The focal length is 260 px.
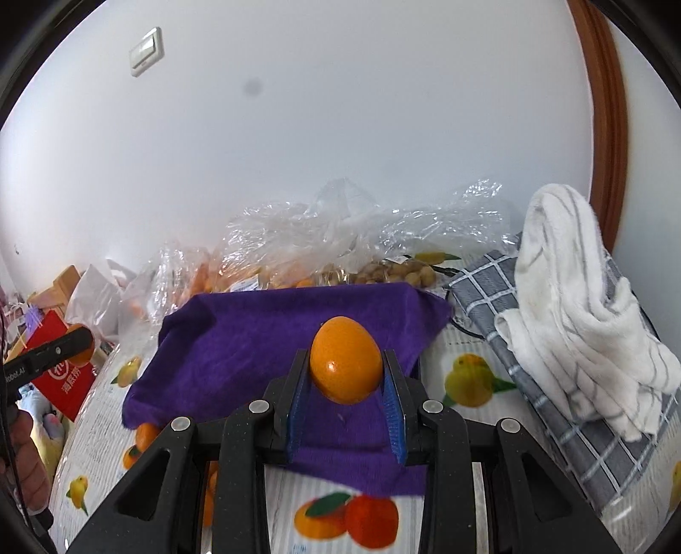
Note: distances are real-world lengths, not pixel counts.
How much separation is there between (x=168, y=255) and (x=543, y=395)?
550 mm

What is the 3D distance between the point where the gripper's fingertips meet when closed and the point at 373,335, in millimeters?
170

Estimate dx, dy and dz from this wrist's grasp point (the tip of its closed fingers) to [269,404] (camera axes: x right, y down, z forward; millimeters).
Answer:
(-26, 0, -52)

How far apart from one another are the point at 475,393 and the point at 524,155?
0.360 m

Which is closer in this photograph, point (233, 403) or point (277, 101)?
point (233, 403)

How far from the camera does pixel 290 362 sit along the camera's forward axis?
0.935ft

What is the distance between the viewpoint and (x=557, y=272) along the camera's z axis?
0.605 feet

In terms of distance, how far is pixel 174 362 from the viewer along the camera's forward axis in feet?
0.975

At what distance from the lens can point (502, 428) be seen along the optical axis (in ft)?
0.203

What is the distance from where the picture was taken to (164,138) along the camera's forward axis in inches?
13.16

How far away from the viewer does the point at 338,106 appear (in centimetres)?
30.5

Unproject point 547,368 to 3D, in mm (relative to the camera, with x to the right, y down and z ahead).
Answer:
(176, 68, 172)

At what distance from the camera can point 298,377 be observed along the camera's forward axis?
9.4 cm

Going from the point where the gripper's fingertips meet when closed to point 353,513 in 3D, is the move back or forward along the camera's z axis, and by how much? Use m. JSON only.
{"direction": "forward", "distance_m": 0.022}

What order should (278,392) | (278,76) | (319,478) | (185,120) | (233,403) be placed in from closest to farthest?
(278,392)
(319,478)
(233,403)
(278,76)
(185,120)

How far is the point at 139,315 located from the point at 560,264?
2.187 feet

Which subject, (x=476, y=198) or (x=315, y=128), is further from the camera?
(x=315, y=128)

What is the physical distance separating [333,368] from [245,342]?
9.98 inches

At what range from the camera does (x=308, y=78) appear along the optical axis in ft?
0.918

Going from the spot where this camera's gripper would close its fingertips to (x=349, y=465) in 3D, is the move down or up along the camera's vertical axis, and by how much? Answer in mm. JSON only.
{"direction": "down", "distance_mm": 91}

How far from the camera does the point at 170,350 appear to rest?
0.299 m

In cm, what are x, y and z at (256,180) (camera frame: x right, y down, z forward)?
(-14.3, -17.7, 38.1)

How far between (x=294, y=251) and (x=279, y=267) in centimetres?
3.2

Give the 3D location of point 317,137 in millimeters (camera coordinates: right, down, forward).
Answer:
(-41, -222, 336)

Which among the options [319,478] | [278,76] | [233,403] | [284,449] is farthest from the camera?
[278,76]

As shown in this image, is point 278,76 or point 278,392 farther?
point 278,76

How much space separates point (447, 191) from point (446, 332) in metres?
0.219
